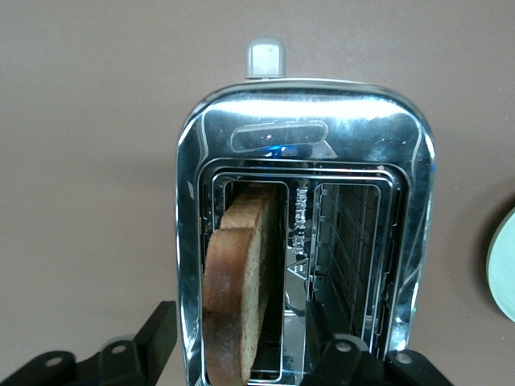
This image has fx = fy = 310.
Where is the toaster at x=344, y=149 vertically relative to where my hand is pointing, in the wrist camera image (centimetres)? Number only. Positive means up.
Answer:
8.7
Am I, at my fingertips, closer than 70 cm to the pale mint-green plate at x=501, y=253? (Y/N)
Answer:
Y.
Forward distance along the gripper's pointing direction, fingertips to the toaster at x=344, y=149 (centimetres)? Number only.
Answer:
1.1
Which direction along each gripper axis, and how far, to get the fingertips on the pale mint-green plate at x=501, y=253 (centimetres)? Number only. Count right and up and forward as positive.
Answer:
(29.1, -2.1, 19.4)
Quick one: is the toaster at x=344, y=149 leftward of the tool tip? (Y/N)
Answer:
N.
